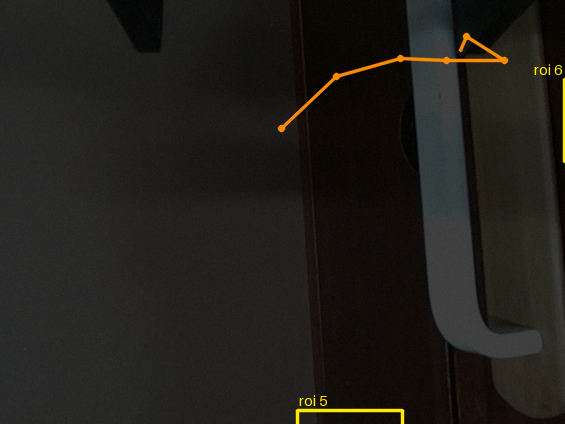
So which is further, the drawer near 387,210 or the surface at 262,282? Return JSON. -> {"result": "surface at 262,282"}
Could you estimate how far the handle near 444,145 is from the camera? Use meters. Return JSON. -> {"result_m": 0.139}
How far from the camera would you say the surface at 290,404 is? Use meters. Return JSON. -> {"result_m": 0.288}
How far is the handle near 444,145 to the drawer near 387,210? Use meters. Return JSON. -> {"result_m": 0.094}
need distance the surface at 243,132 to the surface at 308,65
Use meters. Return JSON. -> {"result_m": 0.054}
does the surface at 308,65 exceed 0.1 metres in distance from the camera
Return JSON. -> {"result": true}
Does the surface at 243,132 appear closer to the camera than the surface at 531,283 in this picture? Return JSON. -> {"result": false}
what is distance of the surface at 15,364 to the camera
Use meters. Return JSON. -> {"result_m": 0.230}
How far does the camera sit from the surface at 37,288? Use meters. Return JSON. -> {"result_m": 0.237}
